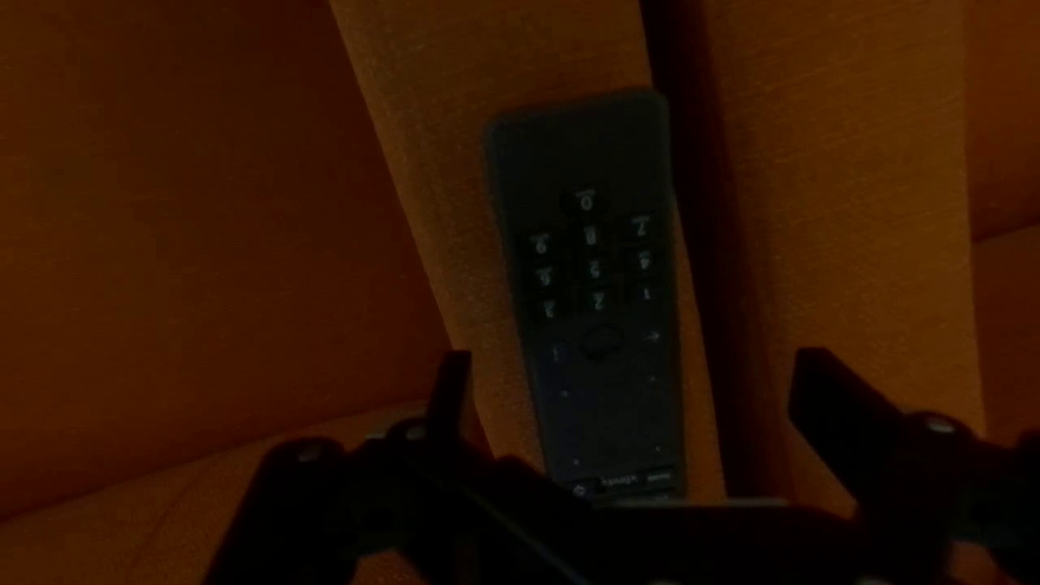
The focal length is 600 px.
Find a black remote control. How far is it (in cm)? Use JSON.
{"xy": [579, 171], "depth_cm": 14.9}
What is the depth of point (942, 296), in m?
0.203
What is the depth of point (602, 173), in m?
0.149
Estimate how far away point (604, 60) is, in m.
0.168
